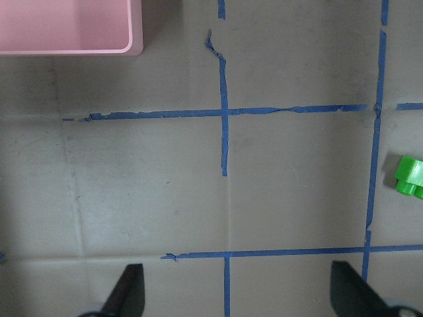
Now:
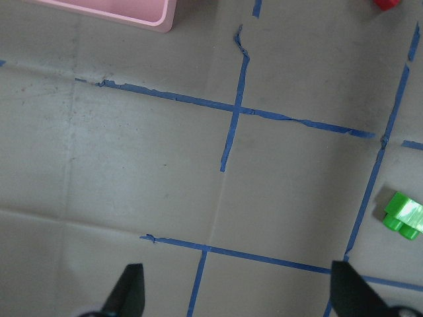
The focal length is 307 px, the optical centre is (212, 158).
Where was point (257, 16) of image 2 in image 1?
[223, 18]
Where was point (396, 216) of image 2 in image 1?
[408, 181]
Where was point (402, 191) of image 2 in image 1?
[408, 154]
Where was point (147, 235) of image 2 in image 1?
[167, 254]
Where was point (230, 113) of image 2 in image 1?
[219, 117]
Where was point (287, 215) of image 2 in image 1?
[299, 204]
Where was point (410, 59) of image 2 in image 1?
[384, 24]
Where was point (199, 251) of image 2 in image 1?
[222, 258]
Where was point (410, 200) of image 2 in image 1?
[417, 161]
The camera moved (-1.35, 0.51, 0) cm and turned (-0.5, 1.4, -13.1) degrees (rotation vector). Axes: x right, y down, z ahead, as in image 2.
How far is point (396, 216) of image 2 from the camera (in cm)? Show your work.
Same point in image 1: (408, 181)
Lens distortion: small
With the camera's turn undone = (408, 181) rotated by (0.5, -1.4, 13.1) degrees = (388, 220)
Disparity in x = 388 - 396 = -8 px, too small to triangulate
Depth ≈ 47.5 cm
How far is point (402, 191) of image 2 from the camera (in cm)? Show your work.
Same point in image 1: (408, 154)
Lens distortion: small
With the camera's turn undone = (408, 154) rotated by (0.5, -1.4, 13.1) degrees = (394, 194)
Disparity in x = 394 - 402 = -8 px, too small to triangulate
Depth ≈ 49.8 cm
